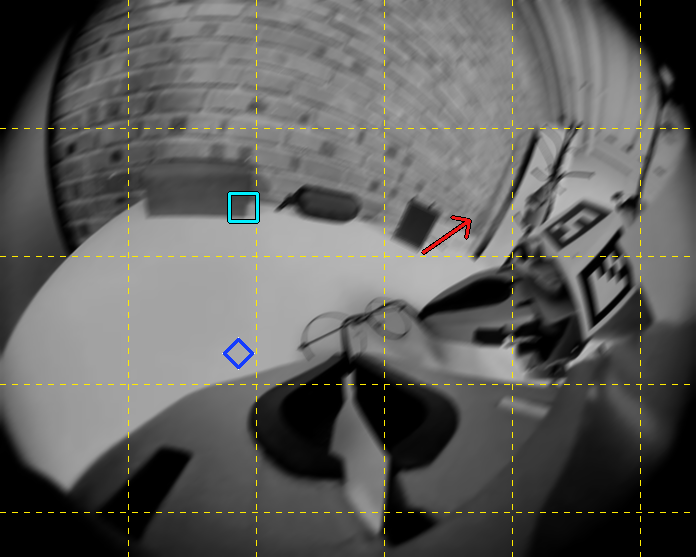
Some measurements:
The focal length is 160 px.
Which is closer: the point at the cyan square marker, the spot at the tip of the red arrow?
the point at the cyan square marker
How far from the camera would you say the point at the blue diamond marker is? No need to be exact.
105 millimeters
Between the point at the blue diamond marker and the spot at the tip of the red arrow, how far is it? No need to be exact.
1163 millimeters
